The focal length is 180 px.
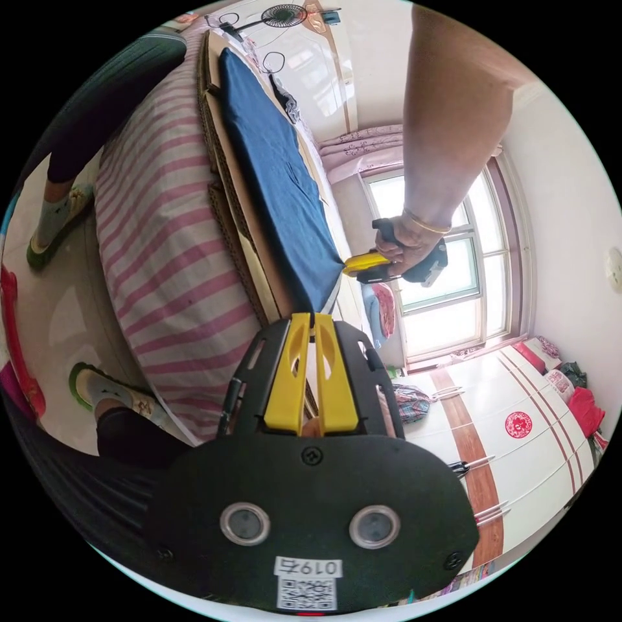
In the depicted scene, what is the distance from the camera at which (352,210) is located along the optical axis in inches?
109.29

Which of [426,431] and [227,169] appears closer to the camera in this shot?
[227,169]

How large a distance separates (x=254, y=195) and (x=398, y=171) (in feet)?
12.265

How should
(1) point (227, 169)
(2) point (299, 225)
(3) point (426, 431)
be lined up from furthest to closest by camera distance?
(3) point (426, 431)
(2) point (299, 225)
(1) point (227, 169)

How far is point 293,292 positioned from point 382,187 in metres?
3.635

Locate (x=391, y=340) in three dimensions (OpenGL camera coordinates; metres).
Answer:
(1.582, -0.484, -3.329)

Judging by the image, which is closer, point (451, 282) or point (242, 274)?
point (242, 274)

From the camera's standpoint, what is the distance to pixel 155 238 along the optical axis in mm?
209

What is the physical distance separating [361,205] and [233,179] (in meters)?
3.193

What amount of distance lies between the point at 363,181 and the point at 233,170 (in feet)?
10.833

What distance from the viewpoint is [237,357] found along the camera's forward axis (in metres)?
0.273

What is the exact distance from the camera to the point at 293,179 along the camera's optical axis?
1.290 ft

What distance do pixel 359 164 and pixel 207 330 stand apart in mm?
3275

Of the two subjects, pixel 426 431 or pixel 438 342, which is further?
pixel 438 342

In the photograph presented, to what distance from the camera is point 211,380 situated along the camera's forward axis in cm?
28.2

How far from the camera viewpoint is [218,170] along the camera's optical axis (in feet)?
0.632

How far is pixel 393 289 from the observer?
3.137 meters

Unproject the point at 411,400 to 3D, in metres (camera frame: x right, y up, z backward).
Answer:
(1.472, -1.226, -2.249)

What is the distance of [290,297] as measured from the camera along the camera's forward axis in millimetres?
270

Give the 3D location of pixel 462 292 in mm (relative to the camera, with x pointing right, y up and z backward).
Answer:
(3204, 482, -3032)

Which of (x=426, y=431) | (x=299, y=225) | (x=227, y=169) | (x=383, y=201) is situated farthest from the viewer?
(x=383, y=201)

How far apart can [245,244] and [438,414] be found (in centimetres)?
307.3

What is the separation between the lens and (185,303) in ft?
0.791
